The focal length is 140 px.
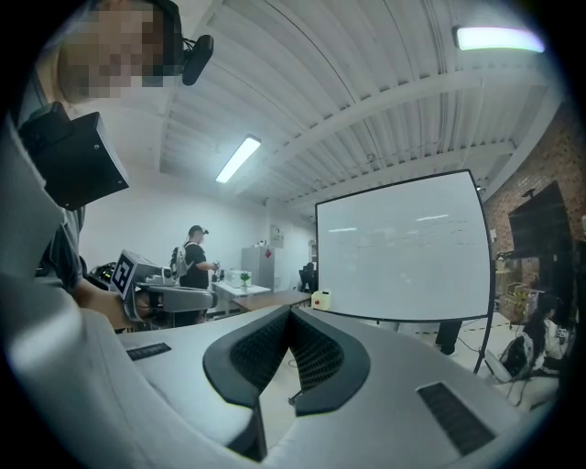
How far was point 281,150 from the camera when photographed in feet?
8.308

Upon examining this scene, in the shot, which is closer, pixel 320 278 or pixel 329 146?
pixel 320 278

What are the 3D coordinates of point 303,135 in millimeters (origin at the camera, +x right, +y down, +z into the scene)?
(223, -1711, 2143)

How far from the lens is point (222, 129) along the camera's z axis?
6.470ft

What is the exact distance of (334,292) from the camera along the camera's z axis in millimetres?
1166

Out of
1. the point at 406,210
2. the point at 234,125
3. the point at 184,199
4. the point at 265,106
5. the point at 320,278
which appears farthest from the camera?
the point at 184,199

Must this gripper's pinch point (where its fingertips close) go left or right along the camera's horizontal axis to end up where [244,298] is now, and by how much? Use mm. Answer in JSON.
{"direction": "left", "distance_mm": 725}

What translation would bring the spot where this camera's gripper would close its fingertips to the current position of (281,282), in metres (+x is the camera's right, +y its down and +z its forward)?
(-0.310, 1.662, 4.440)

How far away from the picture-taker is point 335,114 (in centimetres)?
170.8

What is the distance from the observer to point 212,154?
2549mm

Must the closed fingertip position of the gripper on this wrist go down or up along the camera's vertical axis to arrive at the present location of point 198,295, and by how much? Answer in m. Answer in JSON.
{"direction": "down", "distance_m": 0.050}

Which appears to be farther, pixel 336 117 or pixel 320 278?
pixel 336 117

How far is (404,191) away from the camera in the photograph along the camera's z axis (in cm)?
93.8

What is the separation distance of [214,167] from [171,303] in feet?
12.157

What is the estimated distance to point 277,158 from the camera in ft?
8.579

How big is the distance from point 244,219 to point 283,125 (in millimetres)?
2807

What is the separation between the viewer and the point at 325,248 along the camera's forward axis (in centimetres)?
131.1

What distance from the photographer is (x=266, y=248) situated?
365.2 centimetres

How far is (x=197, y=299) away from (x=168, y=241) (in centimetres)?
351.9

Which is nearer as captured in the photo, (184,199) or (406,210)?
(406,210)

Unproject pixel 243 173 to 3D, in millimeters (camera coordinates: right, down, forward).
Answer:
(-1236, -1520, 3328)

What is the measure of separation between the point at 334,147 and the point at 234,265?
12.335 ft

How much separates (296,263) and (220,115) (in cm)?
488.7

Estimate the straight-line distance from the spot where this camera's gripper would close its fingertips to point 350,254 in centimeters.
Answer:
118.6

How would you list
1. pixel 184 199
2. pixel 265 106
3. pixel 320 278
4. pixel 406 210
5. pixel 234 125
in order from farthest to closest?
pixel 184 199, pixel 234 125, pixel 265 106, pixel 320 278, pixel 406 210

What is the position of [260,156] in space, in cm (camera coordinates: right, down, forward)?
(-65.8, -165.1, 275.2)

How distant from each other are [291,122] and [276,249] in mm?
3636
